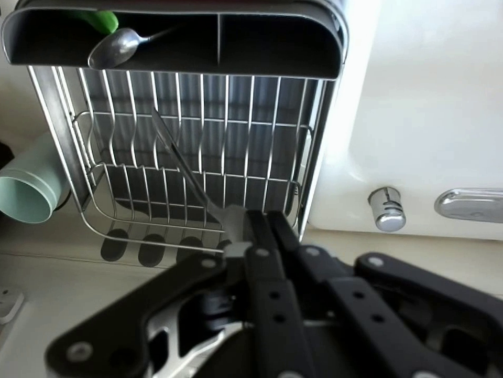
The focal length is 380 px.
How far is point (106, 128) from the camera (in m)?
0.543
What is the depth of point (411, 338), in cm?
7.9
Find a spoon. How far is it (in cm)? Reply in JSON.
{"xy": [113, 51], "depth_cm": 34.2}
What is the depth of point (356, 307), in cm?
9.2
